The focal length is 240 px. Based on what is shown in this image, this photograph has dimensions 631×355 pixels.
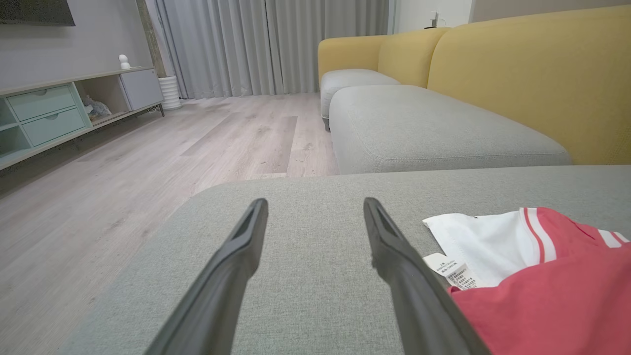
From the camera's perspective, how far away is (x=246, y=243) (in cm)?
7.9

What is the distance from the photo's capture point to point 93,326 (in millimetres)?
217

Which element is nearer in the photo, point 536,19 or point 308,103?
point 536,19

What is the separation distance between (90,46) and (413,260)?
3.04m

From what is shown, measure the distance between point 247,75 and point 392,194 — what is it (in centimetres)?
358.3

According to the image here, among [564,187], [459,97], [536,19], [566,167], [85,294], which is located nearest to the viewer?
[564,187]

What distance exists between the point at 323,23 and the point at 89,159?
9.826 ft

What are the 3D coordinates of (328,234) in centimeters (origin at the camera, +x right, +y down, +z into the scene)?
(1.5, 5.5, 28.6)

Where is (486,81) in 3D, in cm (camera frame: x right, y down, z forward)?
(70.1, -43.9, 95.9)

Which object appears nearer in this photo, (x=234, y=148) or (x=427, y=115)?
(x=427, y=115)

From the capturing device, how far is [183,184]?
1.20m

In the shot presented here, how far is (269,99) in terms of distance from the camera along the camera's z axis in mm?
3118

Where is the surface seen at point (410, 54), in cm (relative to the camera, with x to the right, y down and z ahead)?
(67.7, -94.7, 168.5)

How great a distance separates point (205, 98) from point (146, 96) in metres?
1.31

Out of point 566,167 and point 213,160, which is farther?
point 213,160

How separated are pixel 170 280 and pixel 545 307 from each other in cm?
33.5

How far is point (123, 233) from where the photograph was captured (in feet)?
2.91

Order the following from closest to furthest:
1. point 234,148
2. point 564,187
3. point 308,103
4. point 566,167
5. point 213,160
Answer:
point 564,187 → point 566,167 → point 213,160 → point 234,148 → point 308,103

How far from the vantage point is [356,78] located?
190.3cm

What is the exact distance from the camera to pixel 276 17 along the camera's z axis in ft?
10.01

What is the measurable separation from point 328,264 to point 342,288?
0.103 ft

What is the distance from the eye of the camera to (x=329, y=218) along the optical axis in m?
0.31

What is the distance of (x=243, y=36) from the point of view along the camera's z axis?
3.14 m
